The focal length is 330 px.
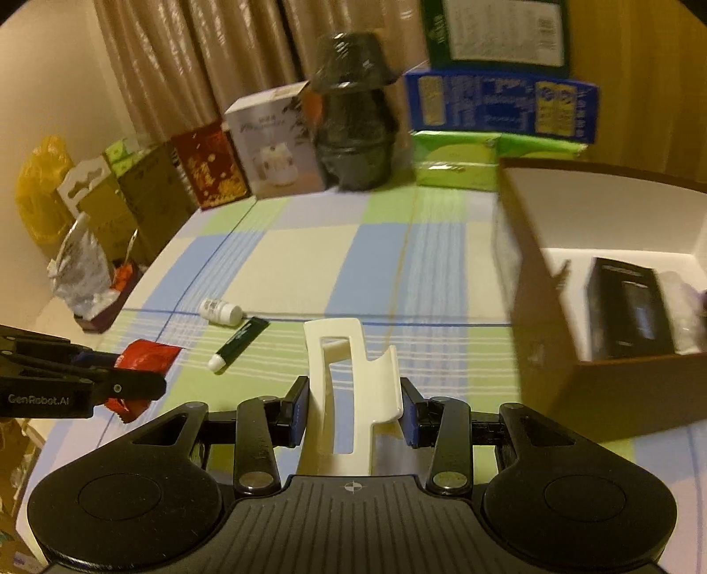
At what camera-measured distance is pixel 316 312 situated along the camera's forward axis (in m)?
0.349

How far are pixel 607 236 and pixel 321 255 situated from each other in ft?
1.203

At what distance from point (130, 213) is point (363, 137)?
95.0cm

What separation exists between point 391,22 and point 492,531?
1.515m

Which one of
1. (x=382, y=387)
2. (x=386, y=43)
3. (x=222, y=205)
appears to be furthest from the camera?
(x=222, y=205)

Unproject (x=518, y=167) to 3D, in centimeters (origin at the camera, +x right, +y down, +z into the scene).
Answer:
(16.8, -13.9, 28.3)

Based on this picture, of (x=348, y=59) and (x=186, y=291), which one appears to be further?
(x=186, y=291)

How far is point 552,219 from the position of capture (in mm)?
314

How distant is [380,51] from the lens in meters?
0.357

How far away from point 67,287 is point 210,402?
1014mm

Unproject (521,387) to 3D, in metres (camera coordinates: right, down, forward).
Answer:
(0.134, 0.065, 0.231)

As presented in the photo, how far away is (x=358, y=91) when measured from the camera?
0.378 meters

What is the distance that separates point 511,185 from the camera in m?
0.240

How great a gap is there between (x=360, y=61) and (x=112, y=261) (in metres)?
1.177

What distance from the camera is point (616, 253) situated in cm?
31.3

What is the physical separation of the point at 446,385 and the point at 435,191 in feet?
1.082

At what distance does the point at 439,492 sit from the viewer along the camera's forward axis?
55mm

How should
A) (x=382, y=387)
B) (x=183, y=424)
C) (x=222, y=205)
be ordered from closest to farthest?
1. (x=183, y=424)
2. (x=382, y=387)
3. (x=222, y=205)

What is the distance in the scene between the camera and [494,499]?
49 millimetres

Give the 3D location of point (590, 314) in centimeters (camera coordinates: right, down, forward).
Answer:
(22.8, 0.8, 25.7)

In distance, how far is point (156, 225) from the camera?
3.579 feet

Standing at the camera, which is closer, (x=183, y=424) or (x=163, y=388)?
(x=183, y=424)

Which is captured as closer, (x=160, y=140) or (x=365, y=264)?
(x=365, y=264)
